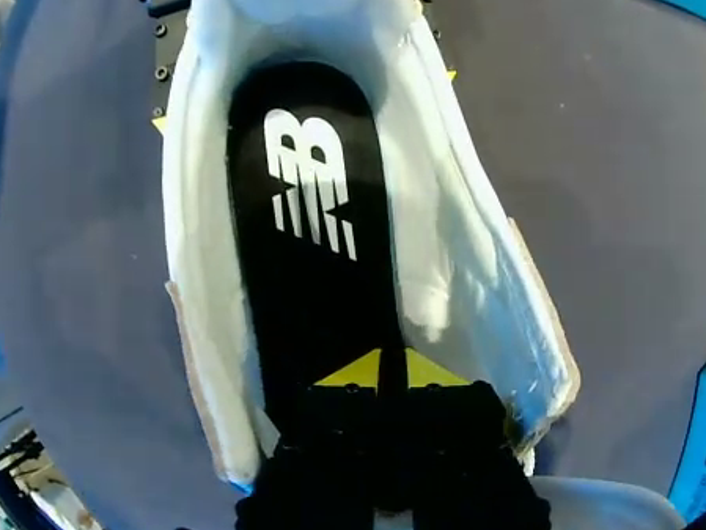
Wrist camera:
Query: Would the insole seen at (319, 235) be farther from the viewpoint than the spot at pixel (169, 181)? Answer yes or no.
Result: yes
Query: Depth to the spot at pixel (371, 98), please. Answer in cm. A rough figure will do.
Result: Around 11 centimetres.
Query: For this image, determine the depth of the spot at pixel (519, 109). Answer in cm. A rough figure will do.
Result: It's roughly 16 centimetres from the lens.
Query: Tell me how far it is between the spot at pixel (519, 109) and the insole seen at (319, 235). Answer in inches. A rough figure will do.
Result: Estimated: 5 inches.
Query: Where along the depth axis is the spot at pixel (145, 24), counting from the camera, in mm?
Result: The spot at pixel (145, 24) sits about 144 millimetres away.
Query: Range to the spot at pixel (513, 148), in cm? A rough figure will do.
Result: The spot at pixel (513, 148) sits about 16 centimetres away.
